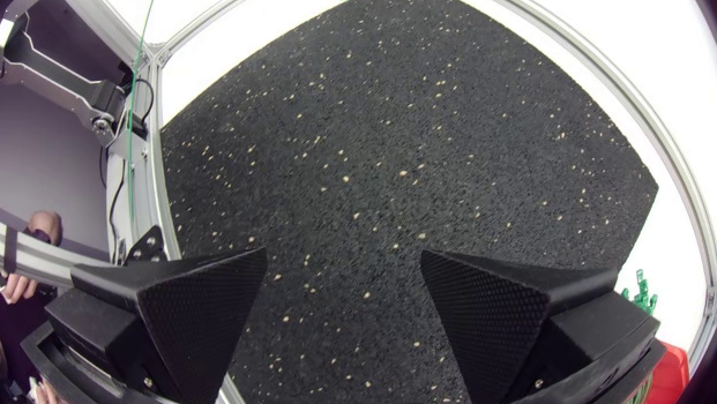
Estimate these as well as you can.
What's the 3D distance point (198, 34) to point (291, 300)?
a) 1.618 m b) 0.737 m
b) 0.737 m
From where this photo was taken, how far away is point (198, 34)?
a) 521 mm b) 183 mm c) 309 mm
a) 521 mm
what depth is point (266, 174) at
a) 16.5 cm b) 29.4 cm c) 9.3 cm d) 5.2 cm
b) 29.4 cm
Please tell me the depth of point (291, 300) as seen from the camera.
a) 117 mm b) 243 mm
b) 243 mm
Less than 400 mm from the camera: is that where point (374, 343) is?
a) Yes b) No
a) Yes
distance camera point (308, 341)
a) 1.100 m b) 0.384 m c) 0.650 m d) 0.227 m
d) 0.227 m
